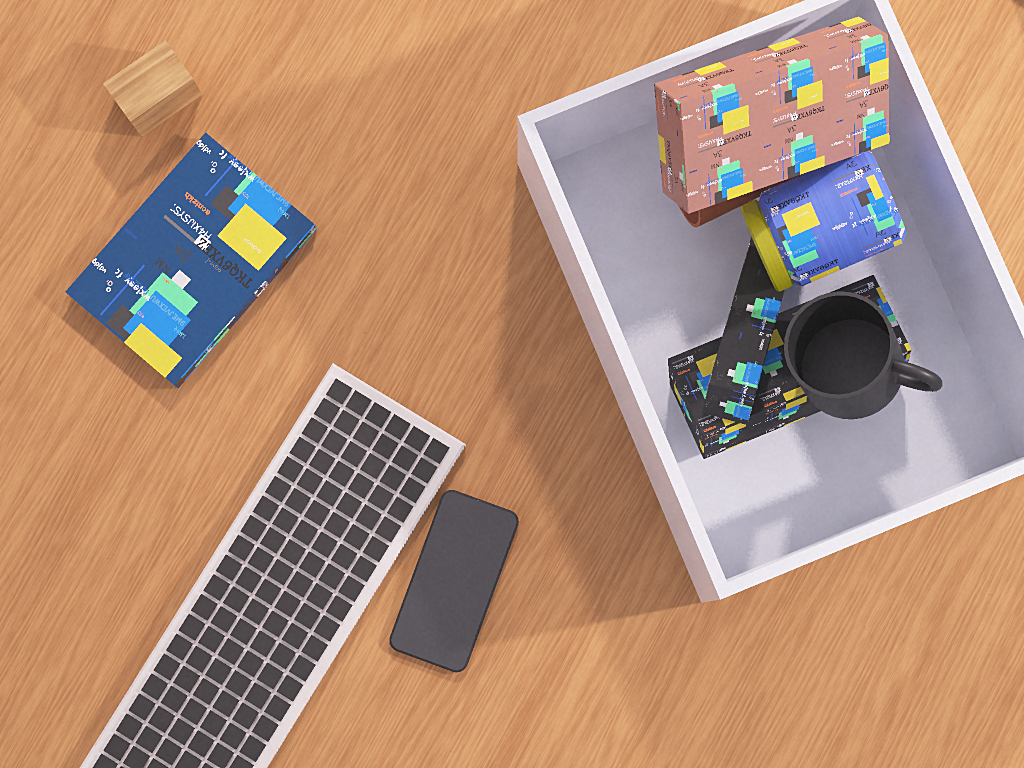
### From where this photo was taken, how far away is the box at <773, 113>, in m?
1.62 meters

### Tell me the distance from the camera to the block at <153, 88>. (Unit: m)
1.78 meters

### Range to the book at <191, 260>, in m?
1.80 meters

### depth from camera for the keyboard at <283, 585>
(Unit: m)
1.77 meters

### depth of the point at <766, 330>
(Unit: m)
1.71 meters

